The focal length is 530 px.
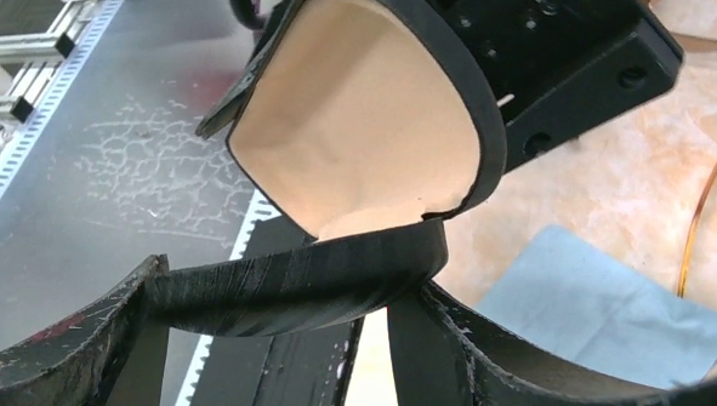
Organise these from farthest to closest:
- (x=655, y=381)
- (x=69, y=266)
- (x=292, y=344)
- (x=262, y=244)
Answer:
(x=69, y=266), (x=262, y=244), (x=292, y=344), (x=655, y=381)

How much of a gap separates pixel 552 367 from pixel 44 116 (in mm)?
736

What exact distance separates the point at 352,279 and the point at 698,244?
1.221 ft

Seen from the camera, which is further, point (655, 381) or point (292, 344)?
point (292, 344)

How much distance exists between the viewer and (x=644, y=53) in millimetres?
160

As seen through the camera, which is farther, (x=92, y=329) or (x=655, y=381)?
(x=655, y=381)

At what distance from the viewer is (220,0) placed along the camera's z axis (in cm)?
68.6

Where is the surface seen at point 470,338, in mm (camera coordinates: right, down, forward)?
(19, 23, 92)

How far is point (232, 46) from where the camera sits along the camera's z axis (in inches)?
24.72

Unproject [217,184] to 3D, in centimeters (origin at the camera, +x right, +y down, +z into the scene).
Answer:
(-14.3, -1.8, 51.9)

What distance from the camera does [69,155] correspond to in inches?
23.51

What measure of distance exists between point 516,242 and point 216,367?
0.26 meters

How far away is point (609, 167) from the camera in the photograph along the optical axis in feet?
1.45

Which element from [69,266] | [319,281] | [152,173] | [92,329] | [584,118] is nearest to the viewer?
[92,329]

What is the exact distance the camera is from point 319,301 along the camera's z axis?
11.1cm

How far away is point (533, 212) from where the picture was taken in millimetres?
436

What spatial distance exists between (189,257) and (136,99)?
255mm

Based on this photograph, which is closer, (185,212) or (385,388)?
(385,388)

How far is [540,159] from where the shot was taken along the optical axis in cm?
46.0

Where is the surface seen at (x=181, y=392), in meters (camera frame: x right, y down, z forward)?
(-0.145, 0.154, 0.414)

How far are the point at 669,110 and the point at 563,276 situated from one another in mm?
173

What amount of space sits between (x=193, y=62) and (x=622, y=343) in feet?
1.75

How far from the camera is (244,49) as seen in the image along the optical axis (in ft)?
2.04
